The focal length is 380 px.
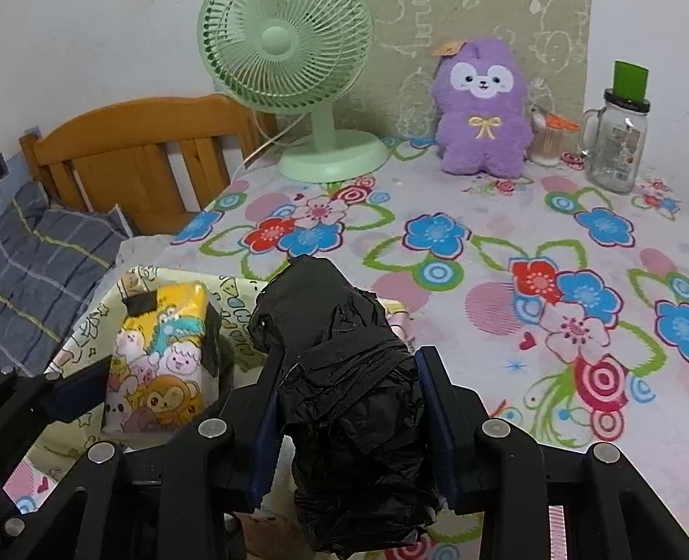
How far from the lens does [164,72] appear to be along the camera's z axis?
2.107ft

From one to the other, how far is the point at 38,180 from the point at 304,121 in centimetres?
100.0

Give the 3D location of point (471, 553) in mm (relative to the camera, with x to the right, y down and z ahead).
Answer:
(72, 160, 167)

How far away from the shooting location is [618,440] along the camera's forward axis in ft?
0.64

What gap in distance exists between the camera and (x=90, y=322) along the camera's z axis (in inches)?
8.12

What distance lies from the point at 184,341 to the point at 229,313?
8.2 cm

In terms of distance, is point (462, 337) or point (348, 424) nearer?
point (348, 424)

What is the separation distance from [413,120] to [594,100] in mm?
328

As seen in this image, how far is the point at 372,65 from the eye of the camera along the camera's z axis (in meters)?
0.56

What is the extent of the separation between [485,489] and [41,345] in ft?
2.98

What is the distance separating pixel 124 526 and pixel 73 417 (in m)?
0.10

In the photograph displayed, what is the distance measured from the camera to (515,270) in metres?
0.34

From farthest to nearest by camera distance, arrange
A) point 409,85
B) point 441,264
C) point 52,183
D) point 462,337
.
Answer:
point 52,183 → point 409,85 → point 441,264 → point 462,337

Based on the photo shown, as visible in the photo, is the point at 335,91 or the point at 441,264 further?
the point at 335,91

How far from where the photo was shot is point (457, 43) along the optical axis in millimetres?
470

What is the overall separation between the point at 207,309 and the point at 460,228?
0.31 meters

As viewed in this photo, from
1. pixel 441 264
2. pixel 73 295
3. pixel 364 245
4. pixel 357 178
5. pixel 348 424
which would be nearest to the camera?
pixel 348 424

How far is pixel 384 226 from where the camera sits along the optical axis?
42.0 centimetres

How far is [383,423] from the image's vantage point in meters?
0.10

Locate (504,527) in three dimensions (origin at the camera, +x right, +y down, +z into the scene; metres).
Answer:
(0.027, 0.043, 0.050)

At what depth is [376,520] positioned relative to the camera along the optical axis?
0.09 meters

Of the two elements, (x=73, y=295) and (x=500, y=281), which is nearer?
(x=500, y=281)

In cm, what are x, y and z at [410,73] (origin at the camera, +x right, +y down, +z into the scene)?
(10.7, -34.1, 55.1)
